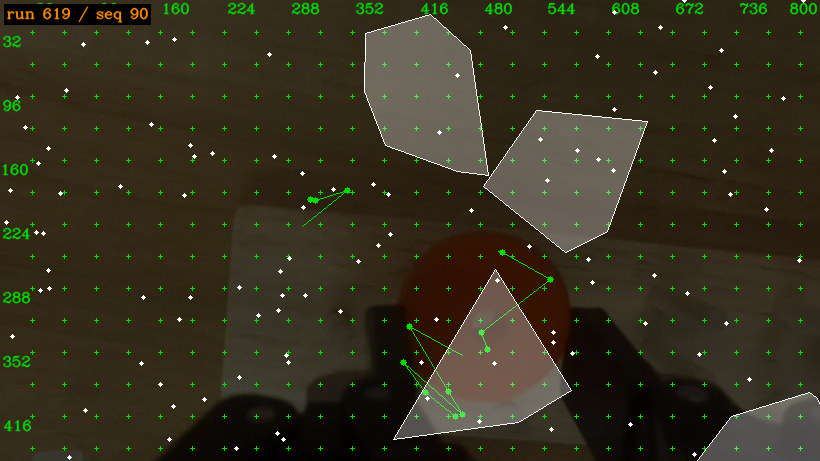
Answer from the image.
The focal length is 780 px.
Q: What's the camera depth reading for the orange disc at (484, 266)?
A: The depth is 163 mm.
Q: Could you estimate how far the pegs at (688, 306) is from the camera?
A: Depth: 191 mm.
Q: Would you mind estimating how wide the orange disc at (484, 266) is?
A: The orange disc at (484, 266): about 36 mm.
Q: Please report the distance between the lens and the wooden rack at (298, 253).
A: Looks like 187 mm.
